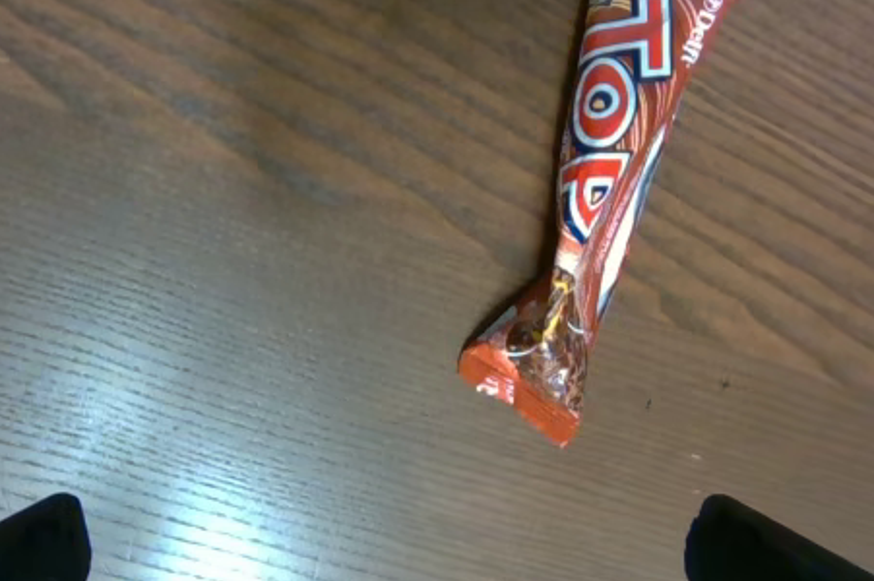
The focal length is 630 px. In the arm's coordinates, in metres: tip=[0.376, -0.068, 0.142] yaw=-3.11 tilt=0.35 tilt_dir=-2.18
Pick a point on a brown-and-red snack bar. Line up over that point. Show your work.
Brown-and-red snack bar: at (655, 12)
Spot straight below the gripper: (298, 326)
Gap right in the image ≈ 0.120 m
Gap up in the image ≈ 0.113 m
Image right, in the arm's axes = (cos(yaw), sin(yaw)) = (cos(-3.11), sin(-3.11)) = (-1.000, -0.032)
Image up, in the arm's axes = (-sin(yaw), cos(yaw)) = (0.032, -1.000)
Move = gap right × image right + gap up × image up = 0.120 × (-1.000, -0.032) + 0.113 × (0.032, -1.000) = (-0.116, -0.117) m
Goal = tip + move = (0.376, -0.068) + (-0.116, -0.117) = (0.260, -0.185) m
Distance to move = √((-0.116)² + (-0.117)²) = 0.165 m
Lined up before the move (within 0.02 m)? 0.165 ≥ 0.02, so no
